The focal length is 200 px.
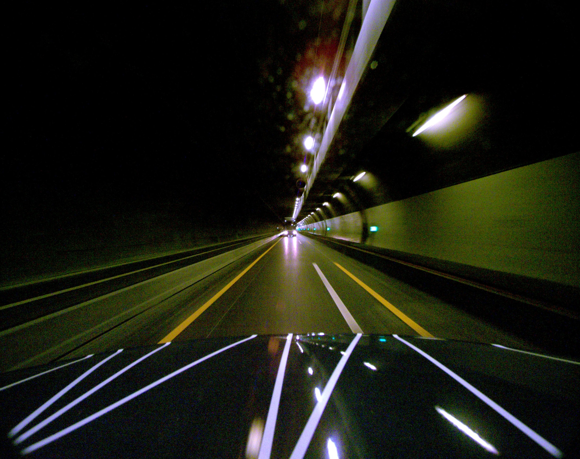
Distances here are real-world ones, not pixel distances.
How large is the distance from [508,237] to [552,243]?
3.45 ft

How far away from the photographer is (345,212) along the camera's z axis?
909 inches

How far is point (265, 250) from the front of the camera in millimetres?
15883

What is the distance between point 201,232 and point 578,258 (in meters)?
24.9

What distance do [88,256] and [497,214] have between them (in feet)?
56.1

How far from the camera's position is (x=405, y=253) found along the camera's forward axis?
11325mm

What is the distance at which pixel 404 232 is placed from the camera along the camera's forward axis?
11802 millimetres

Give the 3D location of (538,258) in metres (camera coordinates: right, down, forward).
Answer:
(6.44, 0.71, 5.31)

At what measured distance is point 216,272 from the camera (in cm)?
770

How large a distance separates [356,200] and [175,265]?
14.5 metres

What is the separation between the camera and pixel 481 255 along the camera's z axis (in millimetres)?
6870

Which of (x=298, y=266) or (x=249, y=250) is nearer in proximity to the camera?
(x=298, y=266)

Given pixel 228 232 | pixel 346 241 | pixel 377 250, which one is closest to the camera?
pixel 377 250

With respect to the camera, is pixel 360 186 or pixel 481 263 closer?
pixel 481 263

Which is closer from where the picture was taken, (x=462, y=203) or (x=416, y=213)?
(x=462, y=203)

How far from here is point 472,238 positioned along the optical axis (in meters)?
7.28

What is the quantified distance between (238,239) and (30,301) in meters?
30.4

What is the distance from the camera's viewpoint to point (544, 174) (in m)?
5.02

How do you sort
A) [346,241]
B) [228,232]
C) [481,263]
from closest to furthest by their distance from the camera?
1. [481,263]
2. [346,241]
3. [228,232]

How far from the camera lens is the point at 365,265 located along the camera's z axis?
30.1 ft

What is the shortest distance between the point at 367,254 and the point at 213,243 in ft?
60.3

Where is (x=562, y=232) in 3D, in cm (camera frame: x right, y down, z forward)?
(650, 1, 488)

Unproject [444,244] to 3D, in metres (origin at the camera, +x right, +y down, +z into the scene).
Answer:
(6.48, 0.55, 8.63)
